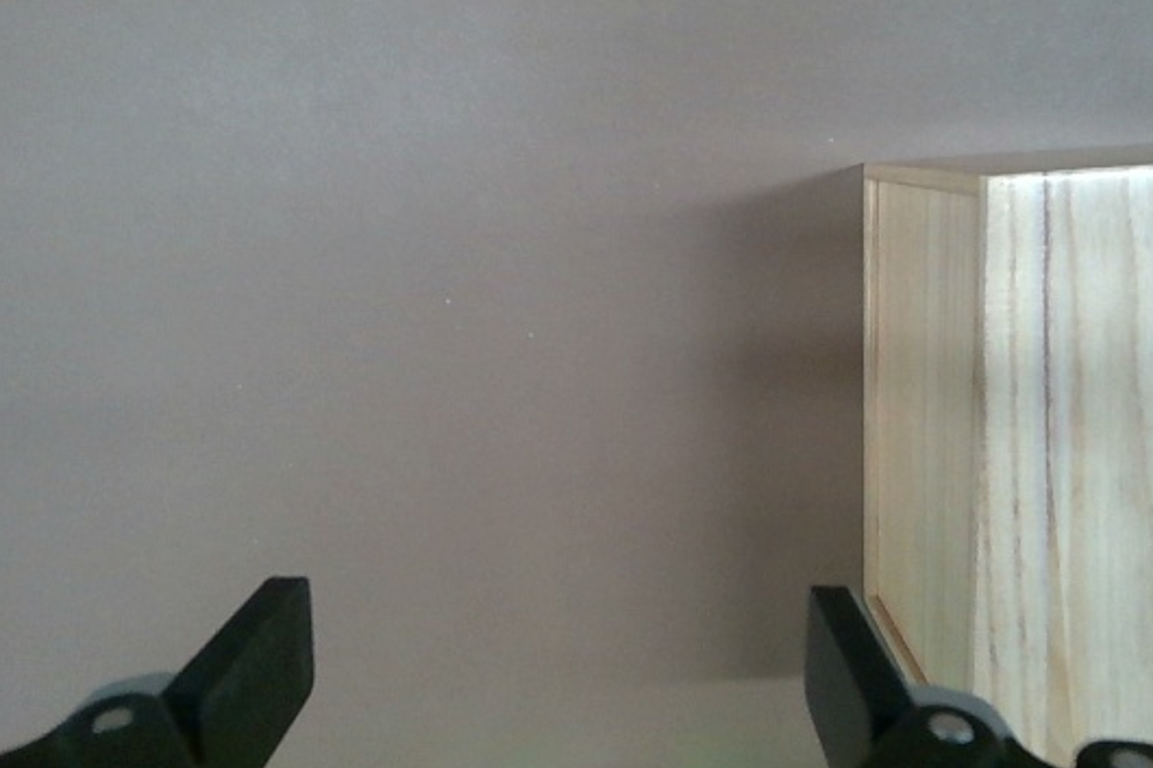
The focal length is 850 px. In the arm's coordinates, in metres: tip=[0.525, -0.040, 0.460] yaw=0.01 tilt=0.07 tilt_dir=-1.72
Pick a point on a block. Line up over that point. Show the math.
Block: pixel (1082, 327)
Where the gripper would land: (607, 299)
Error right in the picture ≈ 0.238 m
Error up in the picture ≈ 0.012 m (measured in the arm's xy plane; from this camera angle, the point appears below the landing spot)
Picture right, in the arm's axes = (cos(yaw), sin(yaw)) = (cos(0.01), sin(0.01)) = (1.000, 0.010)
Picture up, in the arm's axes = (-sin(yaw), cos(yaw)) = (-0.010, 1.000)
Move = error right × picture right + error up × picture up = 0.238 × (1.000, 0.010) + 0.012 × (-0.010, 1.000) = (0.238, 0.014) m
New position = tip + move = (0.525, -0.040) + (0.238, 0.014) = (0.763, -0.026) m
Length of the move = √(0.238² + 0.014²) = 0.238 m
Already lined up (within 0.02 m)? 0.238 ≥ 0.02, so no
